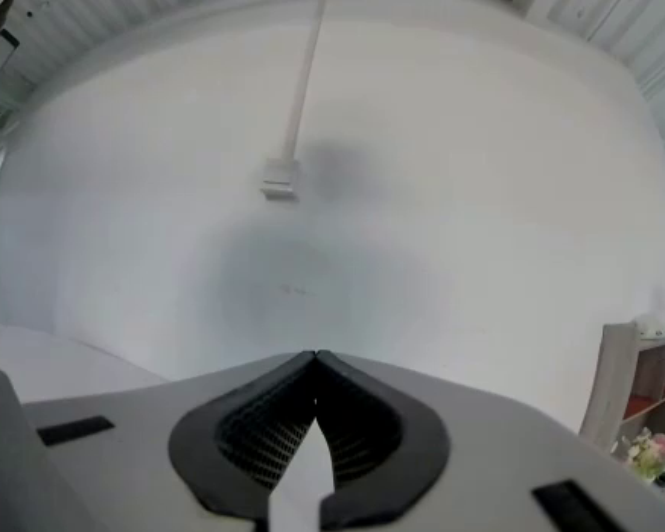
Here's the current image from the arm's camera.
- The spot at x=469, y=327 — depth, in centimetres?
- 49.8 centimetres
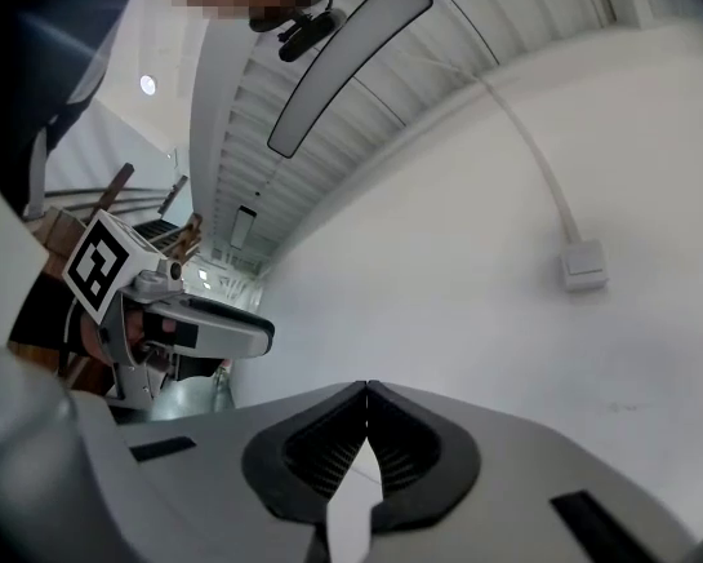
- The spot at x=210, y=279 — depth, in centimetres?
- 310.7 centimetres
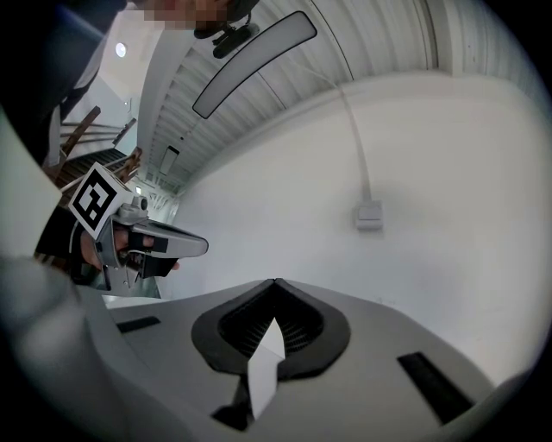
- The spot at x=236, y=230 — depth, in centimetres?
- 81.5 centimetres
